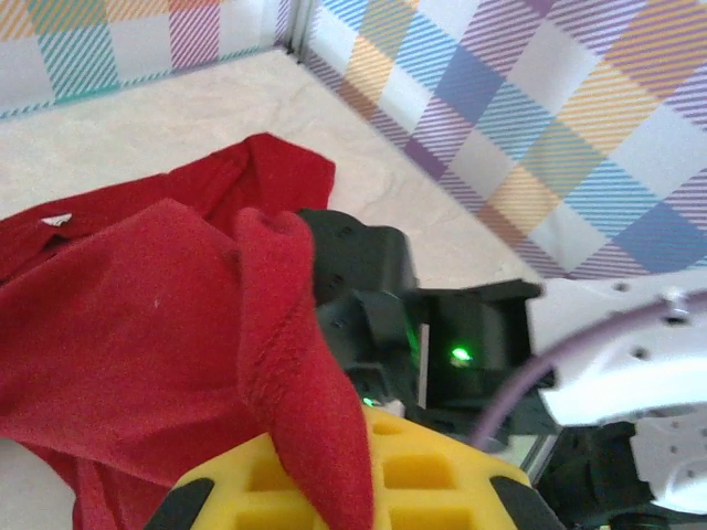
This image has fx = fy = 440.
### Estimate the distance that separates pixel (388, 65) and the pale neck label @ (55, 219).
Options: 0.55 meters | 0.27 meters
0.55 meters

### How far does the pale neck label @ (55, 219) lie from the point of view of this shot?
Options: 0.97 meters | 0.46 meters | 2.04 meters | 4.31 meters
0.46 meters

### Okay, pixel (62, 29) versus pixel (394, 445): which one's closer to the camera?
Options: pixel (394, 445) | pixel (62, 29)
pixel (394, 445)

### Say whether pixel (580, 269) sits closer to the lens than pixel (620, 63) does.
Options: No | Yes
No

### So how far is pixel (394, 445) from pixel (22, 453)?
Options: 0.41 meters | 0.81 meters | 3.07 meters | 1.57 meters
0.41 meters

